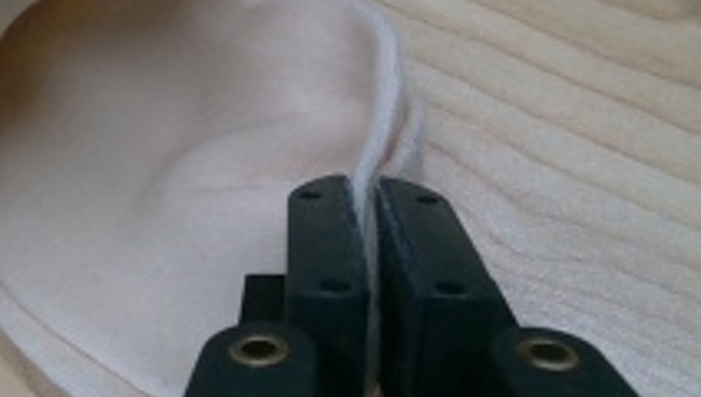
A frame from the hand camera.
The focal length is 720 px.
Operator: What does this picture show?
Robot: A black two-jawed gripper is pinching the edge of a pale cloth on a surface with a wood-grain look.
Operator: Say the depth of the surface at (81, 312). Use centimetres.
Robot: Estimated at 10.5 centimetres.
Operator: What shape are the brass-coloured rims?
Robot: Round rings
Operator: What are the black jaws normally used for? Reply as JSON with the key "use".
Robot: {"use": "gripping and holding objects"}
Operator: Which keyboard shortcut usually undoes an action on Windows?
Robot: Ctrl+Z
